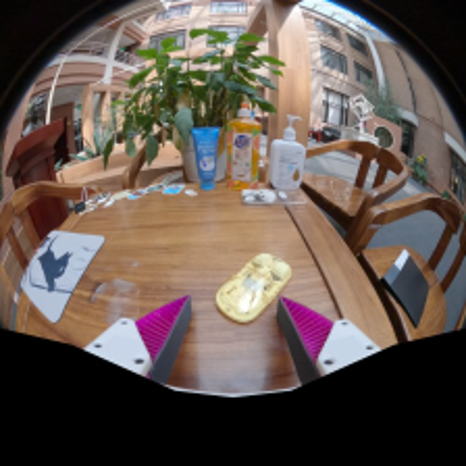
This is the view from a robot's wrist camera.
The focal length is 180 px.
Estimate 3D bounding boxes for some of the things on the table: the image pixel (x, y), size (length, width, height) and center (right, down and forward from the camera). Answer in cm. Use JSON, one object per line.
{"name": "yellow soap dish", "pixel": [246, 296], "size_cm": [10.0, 5.5, 1.5], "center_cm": [2.7, 6.5, 21.3]}

